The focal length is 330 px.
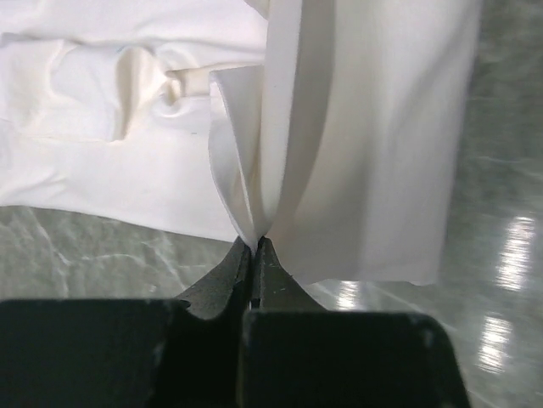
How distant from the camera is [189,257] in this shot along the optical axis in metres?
0.283

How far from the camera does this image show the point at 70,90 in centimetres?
29.1

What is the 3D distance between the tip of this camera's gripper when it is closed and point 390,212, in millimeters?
108

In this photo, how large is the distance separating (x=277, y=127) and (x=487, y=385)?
20.3 cm

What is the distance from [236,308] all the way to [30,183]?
0.383 m

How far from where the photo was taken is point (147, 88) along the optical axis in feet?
0.893

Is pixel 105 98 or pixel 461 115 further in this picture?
pixel 105 98

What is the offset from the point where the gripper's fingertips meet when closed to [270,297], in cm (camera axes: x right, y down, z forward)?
(0.6, 0.5, -6.7)

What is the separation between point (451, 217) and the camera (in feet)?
0.667

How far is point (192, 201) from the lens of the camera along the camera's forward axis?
10.90 inches

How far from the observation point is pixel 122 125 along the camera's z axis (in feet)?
0.948

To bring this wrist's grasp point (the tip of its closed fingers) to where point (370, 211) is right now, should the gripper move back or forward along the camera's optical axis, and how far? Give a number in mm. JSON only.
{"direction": "forward", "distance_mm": 69}

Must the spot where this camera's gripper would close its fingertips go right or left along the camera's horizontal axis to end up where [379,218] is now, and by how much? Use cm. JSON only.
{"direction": "right", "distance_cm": 7.8}

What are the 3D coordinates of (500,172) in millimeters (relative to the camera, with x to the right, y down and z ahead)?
(134, -19, 191)

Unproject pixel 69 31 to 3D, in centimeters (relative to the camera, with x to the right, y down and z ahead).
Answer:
(-19.5, -16.9, 31.8)

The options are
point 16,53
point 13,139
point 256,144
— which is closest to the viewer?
point 256,144

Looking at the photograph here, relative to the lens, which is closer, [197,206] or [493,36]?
[493,36]

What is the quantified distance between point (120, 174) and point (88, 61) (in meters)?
0.097

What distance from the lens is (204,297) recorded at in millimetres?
81

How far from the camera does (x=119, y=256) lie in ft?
1.039

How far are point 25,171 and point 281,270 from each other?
1.247ft

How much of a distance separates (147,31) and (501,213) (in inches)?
11.73

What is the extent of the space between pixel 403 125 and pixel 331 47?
0.066m

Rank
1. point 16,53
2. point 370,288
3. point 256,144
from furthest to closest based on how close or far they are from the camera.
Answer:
point 16,53
point 370,288
point 256,144

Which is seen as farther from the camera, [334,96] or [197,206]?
[197,206]

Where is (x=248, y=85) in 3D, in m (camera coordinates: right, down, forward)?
(-0.012, -0.063, 0.174)

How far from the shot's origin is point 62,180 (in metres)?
0.339
